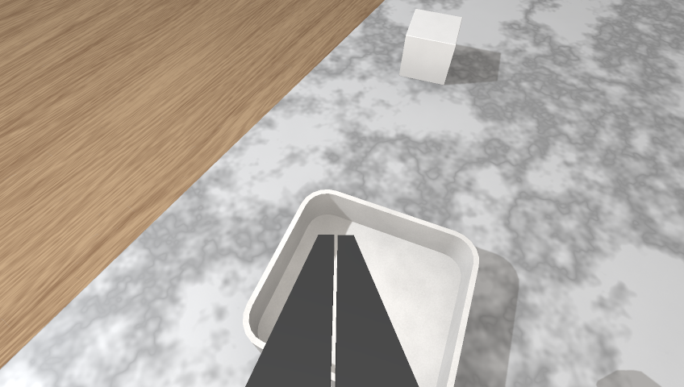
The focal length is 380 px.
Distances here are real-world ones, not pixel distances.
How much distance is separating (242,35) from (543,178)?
1471mm

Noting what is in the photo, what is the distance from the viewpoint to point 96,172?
44.18 inches

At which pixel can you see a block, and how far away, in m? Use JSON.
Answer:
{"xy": [429, 46], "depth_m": 0.331}

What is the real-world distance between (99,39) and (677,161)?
1794 millimetres

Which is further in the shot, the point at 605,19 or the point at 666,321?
the point at 605,19

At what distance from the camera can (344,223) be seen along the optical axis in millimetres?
271

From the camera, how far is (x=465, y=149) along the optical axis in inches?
12.39

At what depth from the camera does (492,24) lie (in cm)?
41.5

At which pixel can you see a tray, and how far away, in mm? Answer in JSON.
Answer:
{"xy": [401, 269], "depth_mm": 252}

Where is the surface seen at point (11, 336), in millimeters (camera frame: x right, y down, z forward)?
(-760, 329, 863)

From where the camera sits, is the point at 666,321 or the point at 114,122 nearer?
the point at 666,321

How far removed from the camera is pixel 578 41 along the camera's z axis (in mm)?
400

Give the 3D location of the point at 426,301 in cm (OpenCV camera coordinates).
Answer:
(5.4, 6.9, 24.0)

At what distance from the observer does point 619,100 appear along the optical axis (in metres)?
0.350

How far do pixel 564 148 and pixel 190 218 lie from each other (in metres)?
0.306

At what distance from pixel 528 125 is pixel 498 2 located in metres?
0.196

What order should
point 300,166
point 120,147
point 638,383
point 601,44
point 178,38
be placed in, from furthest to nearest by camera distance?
point 178,38 → point 120,147 → point 601,44 → point 300,166 → point 638,383

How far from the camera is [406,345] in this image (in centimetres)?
22.5

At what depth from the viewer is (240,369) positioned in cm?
22.0
